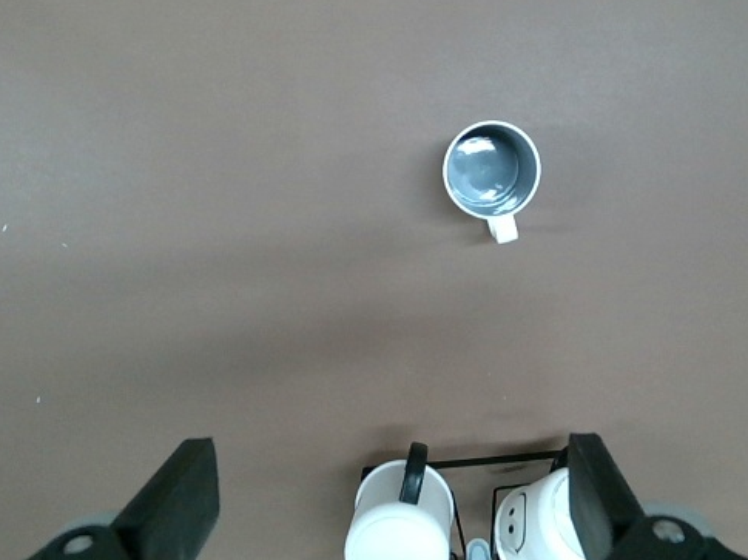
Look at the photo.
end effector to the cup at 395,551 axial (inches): 11
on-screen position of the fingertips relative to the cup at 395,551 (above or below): above
